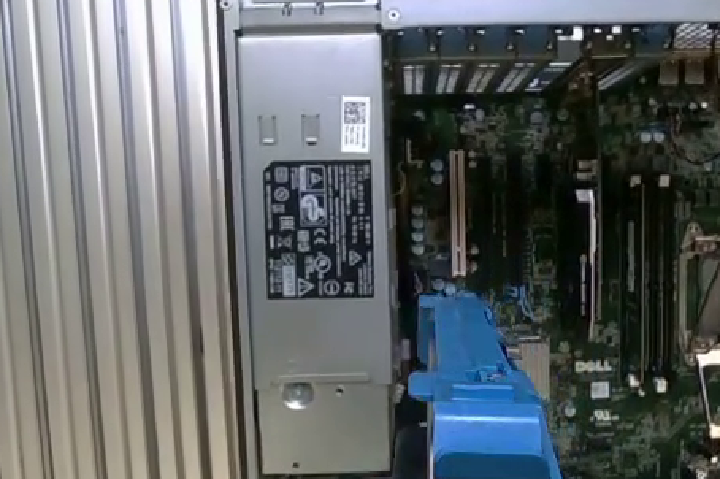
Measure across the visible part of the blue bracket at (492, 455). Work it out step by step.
Physical size ≈ 2.3 cm
Edges: (433, 465), (552, 446)
Size in pixels = sqrt((552 - 433)^2 + (465 - 446)^2) = 121 px
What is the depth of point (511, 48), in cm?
31.8
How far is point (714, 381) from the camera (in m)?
0.45
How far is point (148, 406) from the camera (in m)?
0.48
